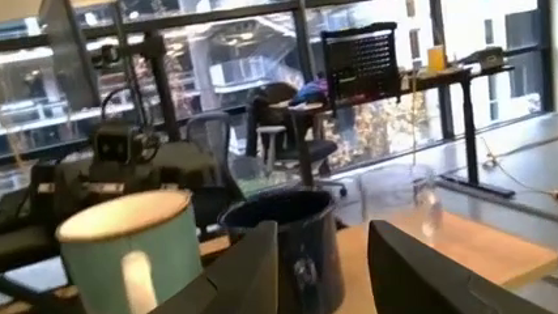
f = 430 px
* **camera depth of the teal mug:** 27.0 centimeters.
* **side offset from the jaws to the teal mug:** Left by 11.1 centimeters.
* **fingers-to-teal mug vertical offset, tool frame:** Down by 8.4 centimeters.
